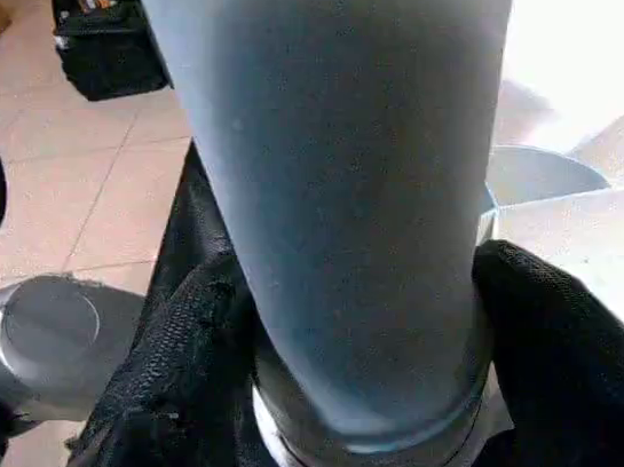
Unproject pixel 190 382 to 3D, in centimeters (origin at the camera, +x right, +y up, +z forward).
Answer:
(-1.8, -2.3, 7.0)

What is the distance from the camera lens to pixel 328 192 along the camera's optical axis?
0.06 m

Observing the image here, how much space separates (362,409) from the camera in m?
0.09

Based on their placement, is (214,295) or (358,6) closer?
(358,6)

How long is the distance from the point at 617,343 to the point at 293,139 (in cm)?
5.8

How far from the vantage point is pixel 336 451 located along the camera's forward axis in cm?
9.0

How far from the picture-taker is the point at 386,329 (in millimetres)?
74

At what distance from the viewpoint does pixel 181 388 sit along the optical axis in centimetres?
6.9

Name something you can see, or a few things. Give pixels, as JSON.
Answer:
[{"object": "black box", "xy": [104, 42]}]

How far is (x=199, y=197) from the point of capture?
0.23 metres

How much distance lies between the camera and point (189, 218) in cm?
21.6

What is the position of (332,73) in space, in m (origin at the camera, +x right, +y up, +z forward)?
(0.002, 0.019, 0.052)

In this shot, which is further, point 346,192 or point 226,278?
point 226,278

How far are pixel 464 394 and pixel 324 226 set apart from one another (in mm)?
50

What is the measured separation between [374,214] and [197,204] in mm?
172

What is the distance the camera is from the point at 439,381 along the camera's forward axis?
0.275ft
